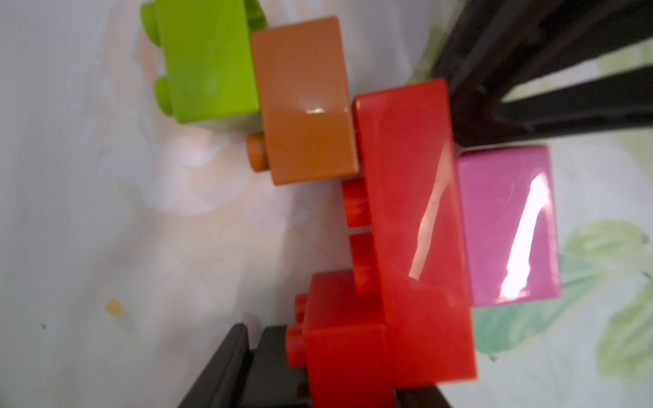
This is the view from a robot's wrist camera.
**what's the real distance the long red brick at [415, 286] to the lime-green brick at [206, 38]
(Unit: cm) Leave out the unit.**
7.4

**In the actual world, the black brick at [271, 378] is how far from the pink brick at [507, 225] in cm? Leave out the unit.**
7.2

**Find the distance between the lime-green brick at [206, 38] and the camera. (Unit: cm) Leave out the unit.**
6.4

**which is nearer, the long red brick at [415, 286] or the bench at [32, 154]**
long red brick

